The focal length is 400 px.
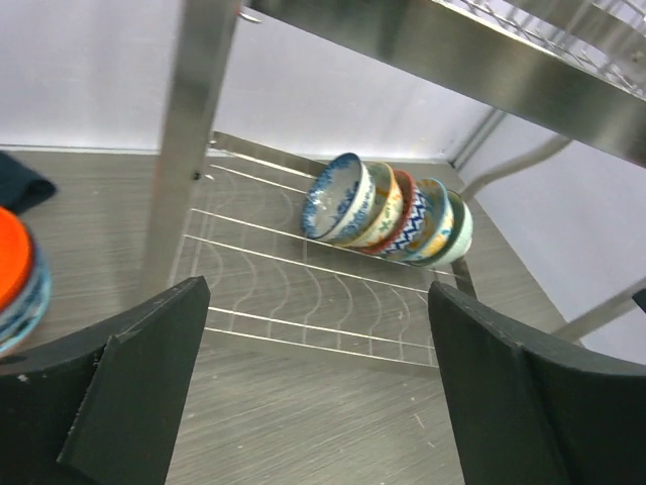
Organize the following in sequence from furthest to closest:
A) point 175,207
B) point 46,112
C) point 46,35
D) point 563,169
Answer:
point 563,169 → point 46,112 → point 46,35 → point 175,207

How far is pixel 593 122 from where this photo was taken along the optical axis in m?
0.203

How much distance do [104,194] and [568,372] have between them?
521mm

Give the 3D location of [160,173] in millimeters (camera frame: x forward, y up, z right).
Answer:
(220, 40, -91)

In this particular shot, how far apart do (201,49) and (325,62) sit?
1.458 ft

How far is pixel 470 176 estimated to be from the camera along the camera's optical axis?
88.5 centimetres

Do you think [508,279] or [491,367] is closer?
[491,367]

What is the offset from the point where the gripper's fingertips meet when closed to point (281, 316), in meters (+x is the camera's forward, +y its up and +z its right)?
(0.318, -0.068, -0.047)

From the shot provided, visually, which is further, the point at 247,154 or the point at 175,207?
the point at 247,154

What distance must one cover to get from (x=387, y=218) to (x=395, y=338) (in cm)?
15.8

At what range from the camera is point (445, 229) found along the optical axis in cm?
48.9

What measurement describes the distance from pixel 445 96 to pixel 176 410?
73.9 cm

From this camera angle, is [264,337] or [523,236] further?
[523,236]

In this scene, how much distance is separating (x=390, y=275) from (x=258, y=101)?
319 mm

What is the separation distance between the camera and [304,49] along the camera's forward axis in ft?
1.779

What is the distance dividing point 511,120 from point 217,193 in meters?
0.605

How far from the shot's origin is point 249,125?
1.999ft

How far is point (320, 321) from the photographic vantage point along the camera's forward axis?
0.483 meters

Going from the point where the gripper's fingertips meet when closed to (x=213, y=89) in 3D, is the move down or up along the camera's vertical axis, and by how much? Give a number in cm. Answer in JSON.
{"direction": "up", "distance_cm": 8.9}

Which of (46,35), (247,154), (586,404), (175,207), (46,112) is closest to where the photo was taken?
(586,404)

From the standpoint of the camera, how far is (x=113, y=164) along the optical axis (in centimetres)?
51.3

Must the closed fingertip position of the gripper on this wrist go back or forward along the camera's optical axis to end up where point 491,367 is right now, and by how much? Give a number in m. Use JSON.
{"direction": "back", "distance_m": 0.054}

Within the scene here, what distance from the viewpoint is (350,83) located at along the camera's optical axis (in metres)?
0.619

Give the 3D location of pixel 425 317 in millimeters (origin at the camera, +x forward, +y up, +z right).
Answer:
(553, -102, 143)

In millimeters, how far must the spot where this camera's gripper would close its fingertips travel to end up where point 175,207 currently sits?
131

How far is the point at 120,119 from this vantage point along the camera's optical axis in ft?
1.706

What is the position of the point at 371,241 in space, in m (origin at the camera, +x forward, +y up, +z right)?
(0.486, 0.003, 0.060)
